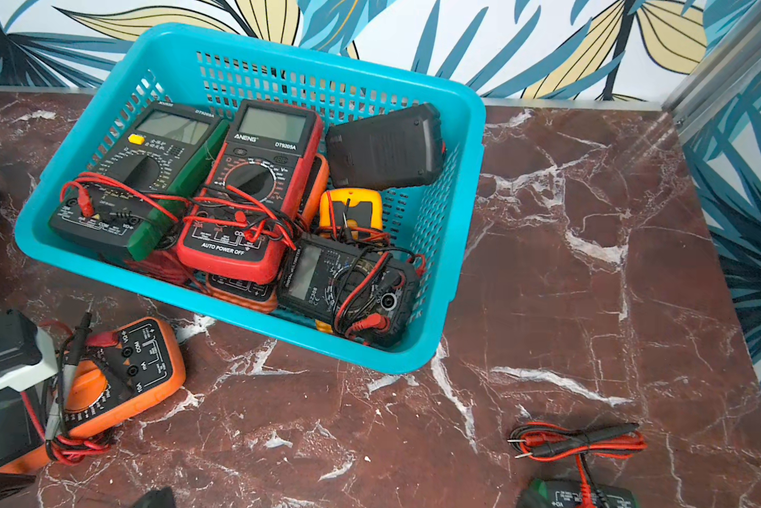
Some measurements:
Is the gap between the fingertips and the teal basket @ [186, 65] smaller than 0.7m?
yes
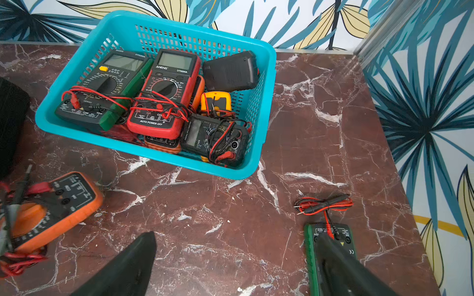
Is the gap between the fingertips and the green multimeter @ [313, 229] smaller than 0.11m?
no
